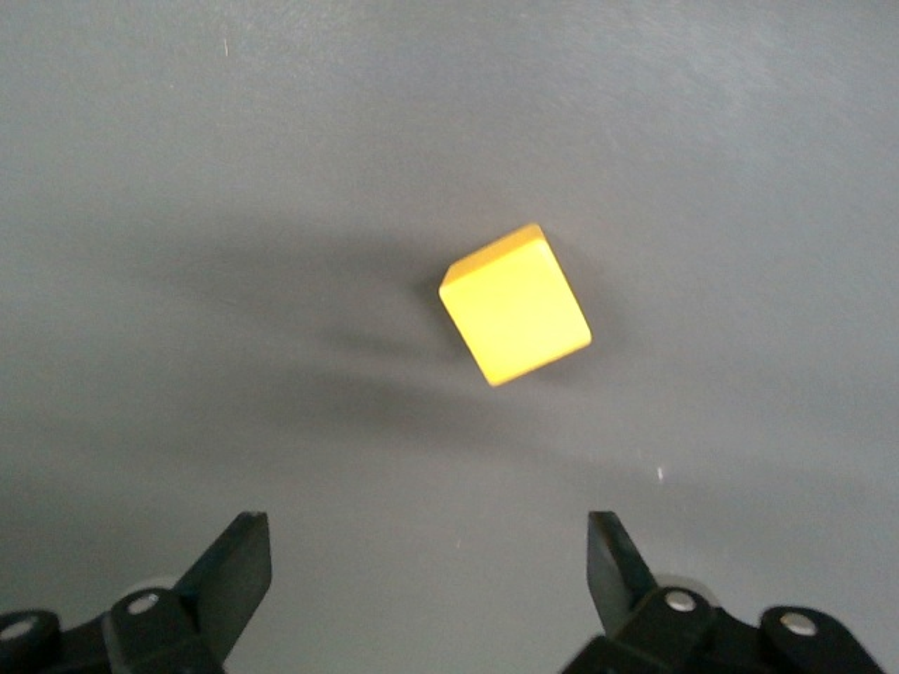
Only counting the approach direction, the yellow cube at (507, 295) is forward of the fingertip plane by 7.4 cm.
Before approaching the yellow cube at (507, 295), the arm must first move 3.4 cm to the right and 7.0 cm up.
